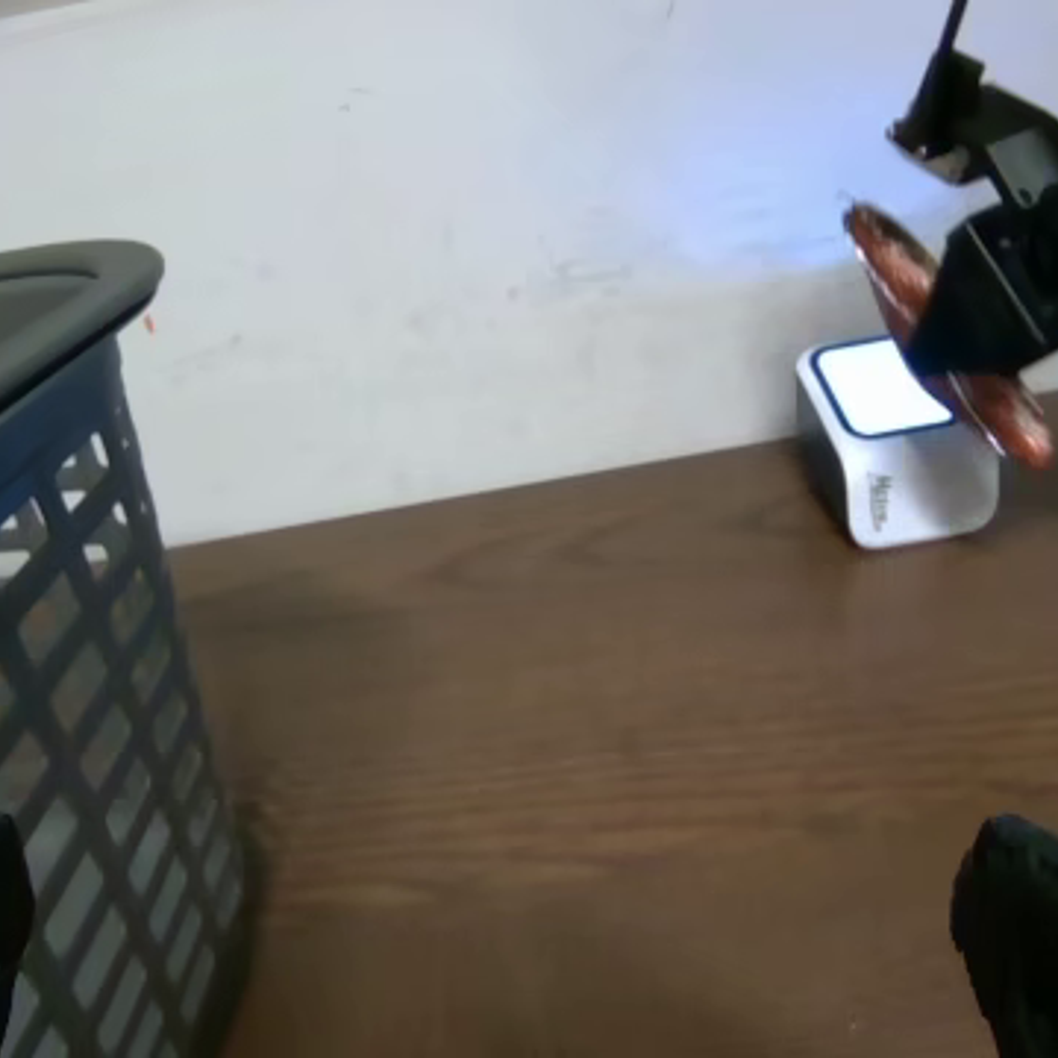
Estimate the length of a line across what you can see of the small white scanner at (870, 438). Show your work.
Real size: about 13.9 cm
Edges: (799, 361), (958, 534)
Size in pixels = sqrt((958 - 799)^2 + (534 - 361)^2) = 235 px
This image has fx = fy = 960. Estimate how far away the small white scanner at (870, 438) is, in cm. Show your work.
Distance = focal length * real size / size in pixels = 960 * 13.9 / 235 = 56.8 cm
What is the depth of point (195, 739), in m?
0.331
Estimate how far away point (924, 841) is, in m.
0.388
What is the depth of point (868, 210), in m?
0.466
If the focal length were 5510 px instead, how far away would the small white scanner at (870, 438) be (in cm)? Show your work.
Distance = focal length * real size / size in pixels = 5510 * 13.9 / 235 = 325.9 cm
